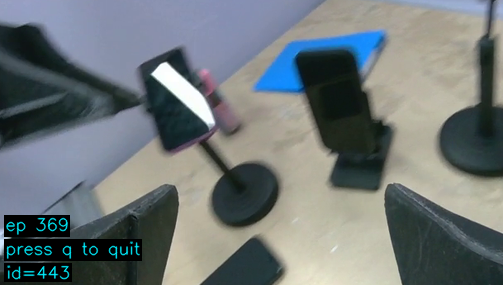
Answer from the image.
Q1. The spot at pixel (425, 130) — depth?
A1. 47.3 cm

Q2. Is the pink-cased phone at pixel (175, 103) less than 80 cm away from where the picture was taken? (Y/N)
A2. Y

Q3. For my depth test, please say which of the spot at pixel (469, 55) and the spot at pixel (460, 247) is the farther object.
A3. the spot at pixel (469, 55)

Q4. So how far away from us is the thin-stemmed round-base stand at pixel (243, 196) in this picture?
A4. 52.2 cm

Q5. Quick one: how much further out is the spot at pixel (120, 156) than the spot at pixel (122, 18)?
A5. 10.5 cm

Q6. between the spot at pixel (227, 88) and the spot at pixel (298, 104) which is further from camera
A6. the spot at pixel (227, 88)

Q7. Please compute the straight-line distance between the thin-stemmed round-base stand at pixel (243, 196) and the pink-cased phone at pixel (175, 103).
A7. 16.7 cm

